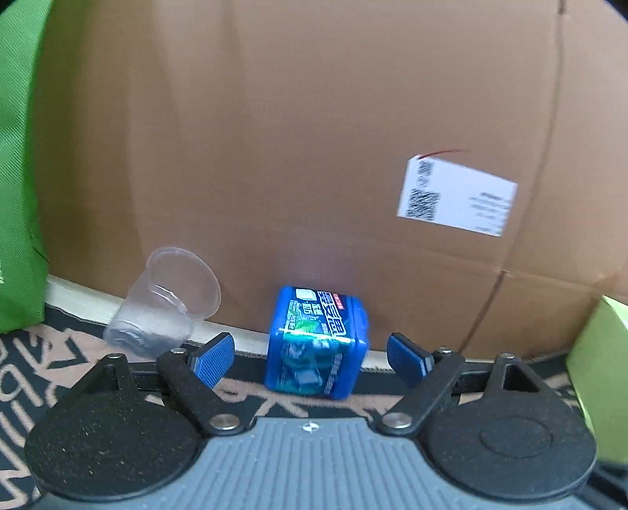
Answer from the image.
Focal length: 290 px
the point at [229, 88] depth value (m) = 0.146
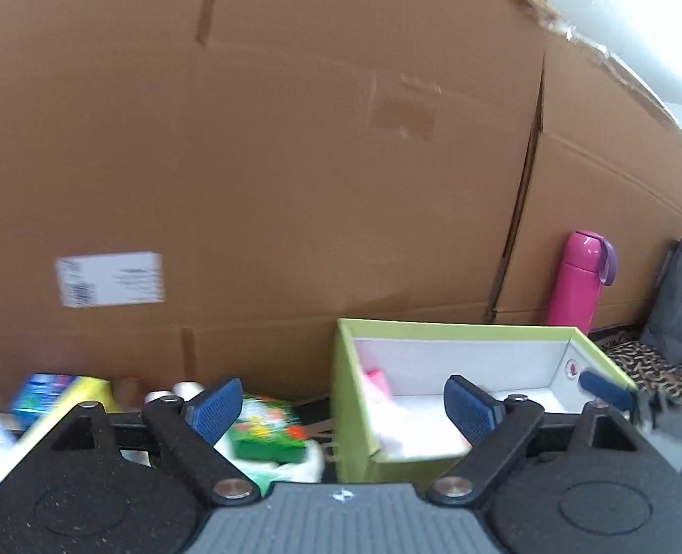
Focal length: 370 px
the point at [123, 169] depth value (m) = 0.193
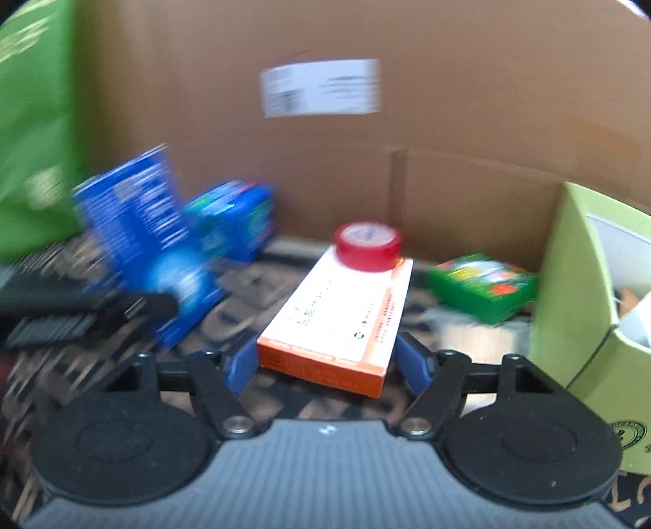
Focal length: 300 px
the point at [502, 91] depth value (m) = 0.136
